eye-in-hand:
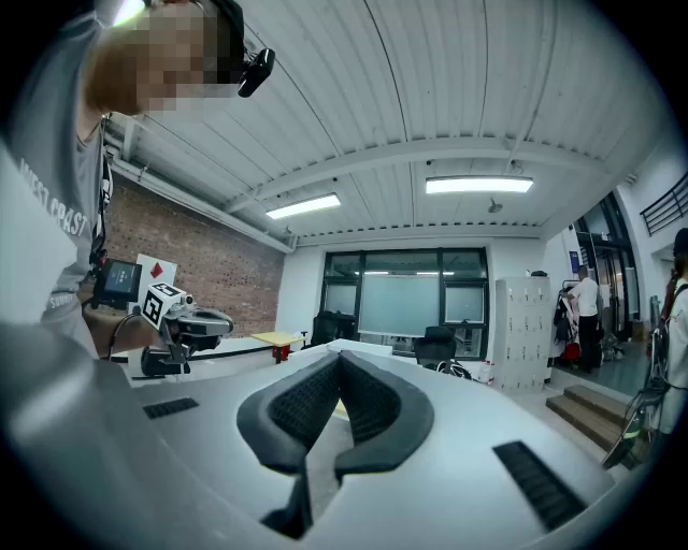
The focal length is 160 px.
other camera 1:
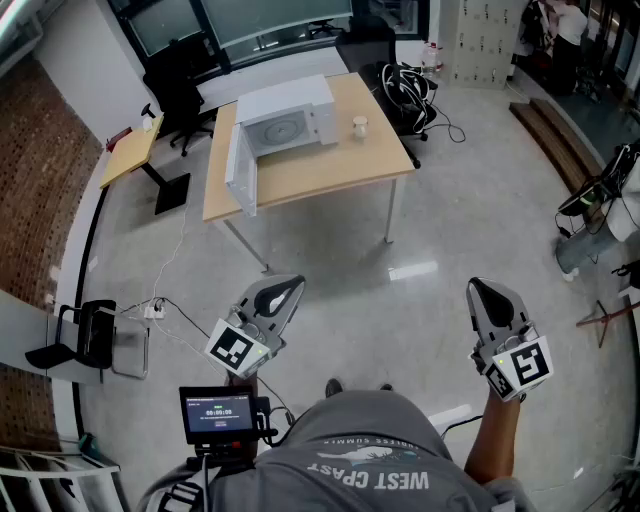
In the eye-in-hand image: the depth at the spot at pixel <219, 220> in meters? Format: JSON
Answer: {"answer_m": 2.44}
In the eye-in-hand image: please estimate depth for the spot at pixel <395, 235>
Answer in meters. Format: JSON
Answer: {"answer_m": 3.16}
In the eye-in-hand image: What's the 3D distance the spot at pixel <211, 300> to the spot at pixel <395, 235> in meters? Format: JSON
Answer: {"answer_m": 3.78}
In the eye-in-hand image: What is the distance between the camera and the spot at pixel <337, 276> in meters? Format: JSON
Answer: {"answer_m": 3.95}
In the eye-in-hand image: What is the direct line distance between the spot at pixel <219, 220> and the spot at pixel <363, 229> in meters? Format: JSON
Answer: {"answer_m": 2.84}
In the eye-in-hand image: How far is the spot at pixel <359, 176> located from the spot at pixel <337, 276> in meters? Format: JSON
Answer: {"answer_m": 2.46}
